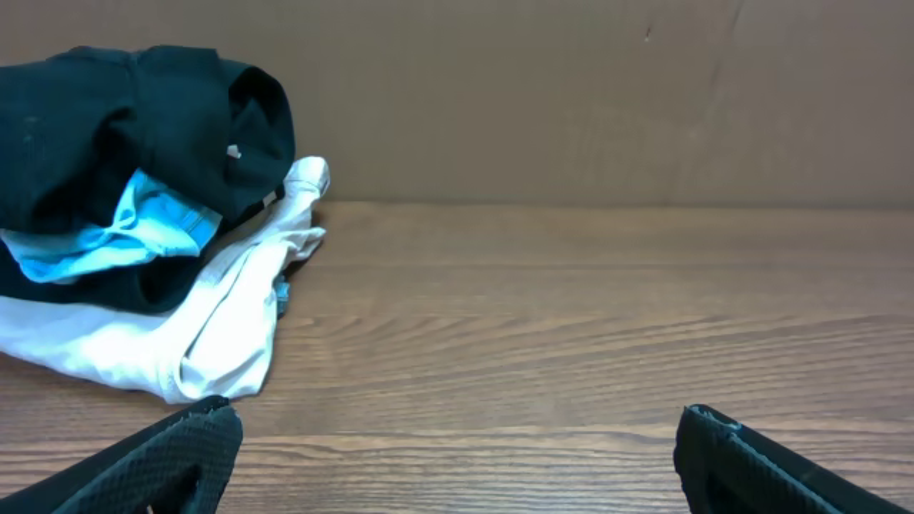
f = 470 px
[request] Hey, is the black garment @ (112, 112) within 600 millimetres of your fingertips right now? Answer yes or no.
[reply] Yes
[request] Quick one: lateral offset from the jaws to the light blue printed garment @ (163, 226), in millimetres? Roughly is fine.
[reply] 200 left
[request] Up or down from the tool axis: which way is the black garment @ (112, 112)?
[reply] up
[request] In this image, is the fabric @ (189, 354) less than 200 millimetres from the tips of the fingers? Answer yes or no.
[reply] No
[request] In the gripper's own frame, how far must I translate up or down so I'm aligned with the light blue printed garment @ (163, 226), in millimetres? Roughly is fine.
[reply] 46 down
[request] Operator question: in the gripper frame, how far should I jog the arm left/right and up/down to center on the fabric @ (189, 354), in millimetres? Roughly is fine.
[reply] 179 left and 121 down
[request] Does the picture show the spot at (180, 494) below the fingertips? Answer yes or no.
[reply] Yes
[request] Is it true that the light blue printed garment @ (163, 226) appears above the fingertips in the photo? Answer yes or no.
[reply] Yes
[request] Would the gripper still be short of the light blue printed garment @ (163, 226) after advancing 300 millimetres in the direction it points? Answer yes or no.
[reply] No
